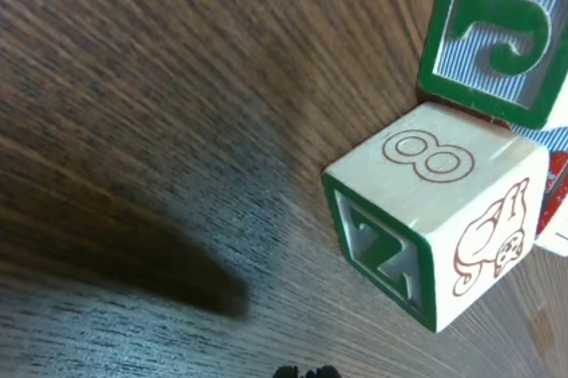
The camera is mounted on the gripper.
Edge to edge, how wide is the lettered cube at column 436, row 187? Answer: The true width of the lettered cube at column 436, row 187 is 4.1cm.
Looking at this photo, what's the depth of the lettered cube at column 436, row 187? Answer: Along the camera's viewing axis, the lettered cube at column 436, row 187 is 7.4cm out.
